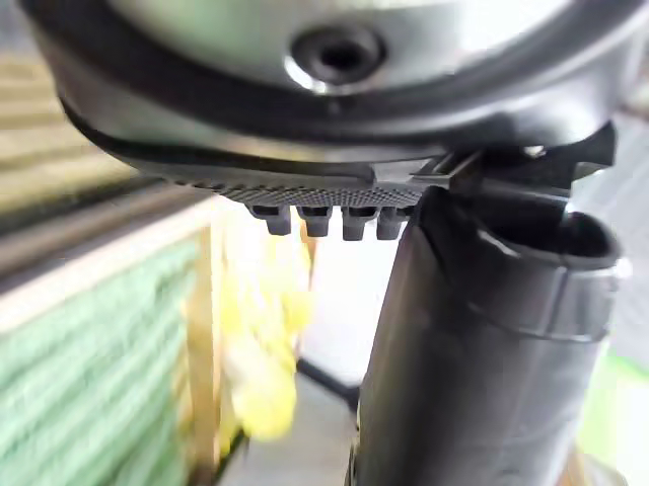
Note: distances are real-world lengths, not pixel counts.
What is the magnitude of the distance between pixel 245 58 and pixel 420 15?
0.024 meters

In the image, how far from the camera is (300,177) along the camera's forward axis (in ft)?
0.202

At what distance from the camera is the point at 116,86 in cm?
4.5

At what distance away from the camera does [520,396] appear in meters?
0.050

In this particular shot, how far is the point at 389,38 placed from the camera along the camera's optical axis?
0.128ft

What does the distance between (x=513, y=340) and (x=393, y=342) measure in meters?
0.023

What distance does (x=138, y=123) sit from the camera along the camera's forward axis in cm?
5.1

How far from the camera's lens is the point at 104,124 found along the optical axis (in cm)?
5.2

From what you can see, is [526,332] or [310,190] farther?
[310,190]

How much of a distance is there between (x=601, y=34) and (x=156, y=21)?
0.057 m

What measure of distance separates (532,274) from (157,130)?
0.064 metres

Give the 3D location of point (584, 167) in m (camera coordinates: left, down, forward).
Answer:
(-0.043, -0.016, 0.053)

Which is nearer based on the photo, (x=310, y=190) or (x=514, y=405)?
(x=514, y=405)

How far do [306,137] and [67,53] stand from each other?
0.036 meters

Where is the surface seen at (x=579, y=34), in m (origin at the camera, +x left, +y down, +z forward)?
(-0.030, -0.028, 0.037)

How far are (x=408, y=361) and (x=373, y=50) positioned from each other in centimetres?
5.3

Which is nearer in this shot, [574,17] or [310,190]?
[574,17]

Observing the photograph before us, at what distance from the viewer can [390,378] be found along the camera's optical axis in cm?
6.6

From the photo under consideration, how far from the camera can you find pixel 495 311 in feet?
0.154

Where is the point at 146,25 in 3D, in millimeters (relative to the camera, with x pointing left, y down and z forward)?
(25, -31, 39)

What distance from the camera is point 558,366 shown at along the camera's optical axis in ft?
0.158
